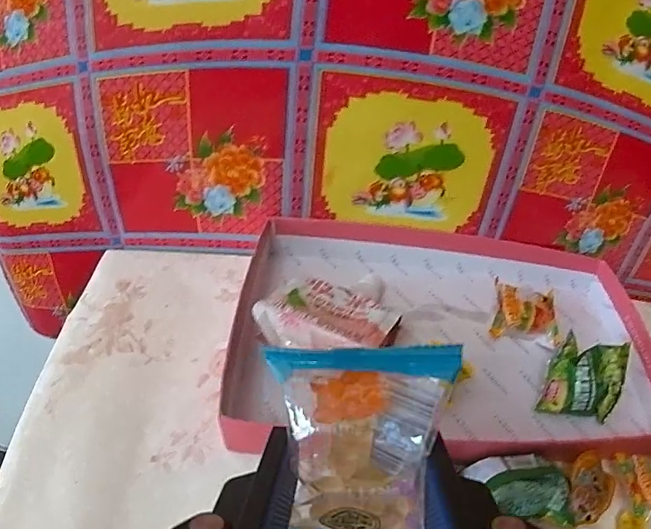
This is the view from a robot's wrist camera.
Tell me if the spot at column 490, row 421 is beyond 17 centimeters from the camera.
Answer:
yep
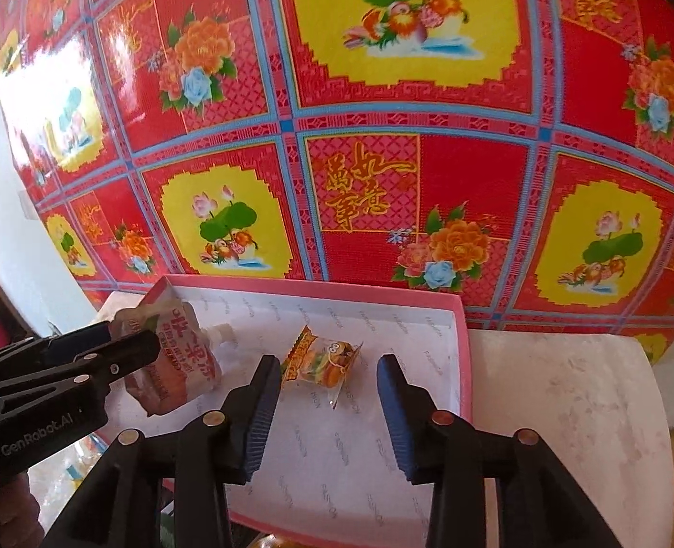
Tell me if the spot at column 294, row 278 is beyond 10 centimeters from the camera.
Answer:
yep
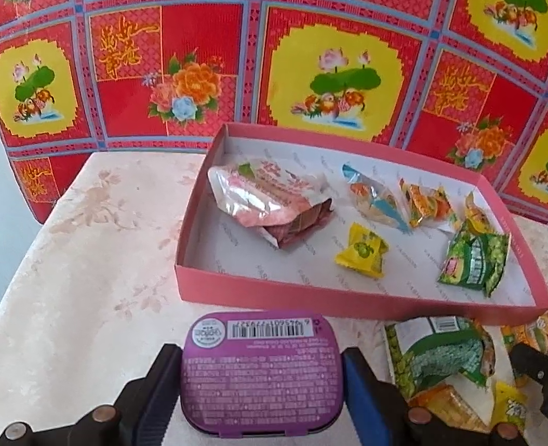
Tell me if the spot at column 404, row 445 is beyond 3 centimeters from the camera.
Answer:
yep
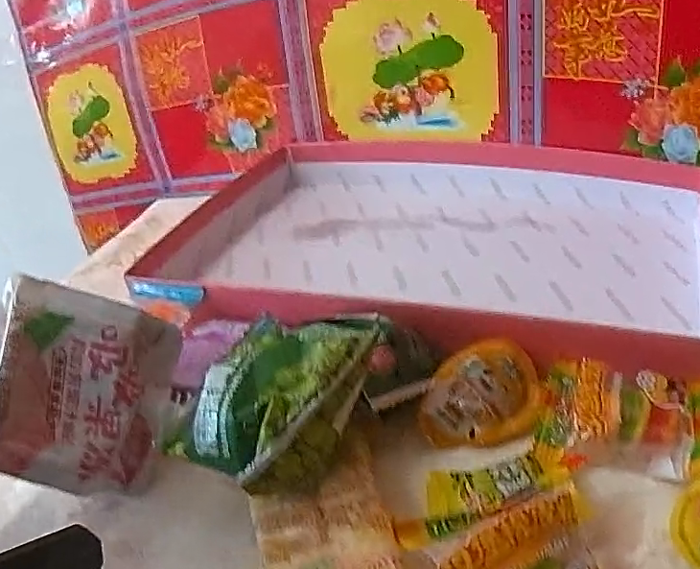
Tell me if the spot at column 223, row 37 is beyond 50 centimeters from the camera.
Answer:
nope
